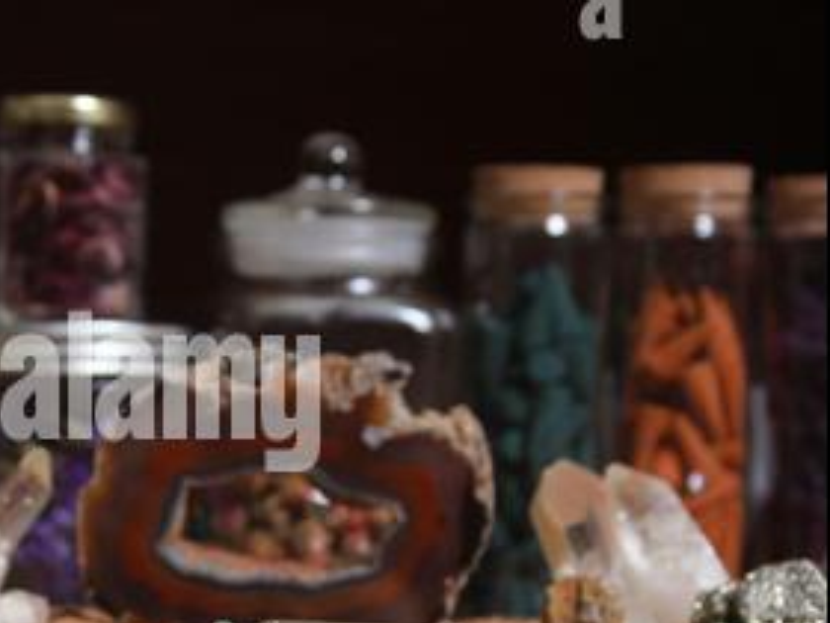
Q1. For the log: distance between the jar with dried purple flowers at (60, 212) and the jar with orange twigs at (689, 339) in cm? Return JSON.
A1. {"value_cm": 16.1}

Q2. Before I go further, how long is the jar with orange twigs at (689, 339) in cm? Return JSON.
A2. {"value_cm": 10.3}

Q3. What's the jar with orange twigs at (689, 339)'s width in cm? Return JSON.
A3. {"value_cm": 3.0}

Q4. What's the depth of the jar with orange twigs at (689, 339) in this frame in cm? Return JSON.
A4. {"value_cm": 97.6}

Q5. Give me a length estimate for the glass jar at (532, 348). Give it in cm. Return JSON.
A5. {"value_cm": 11.3}

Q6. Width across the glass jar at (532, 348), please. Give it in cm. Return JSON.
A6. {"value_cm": 3.3}

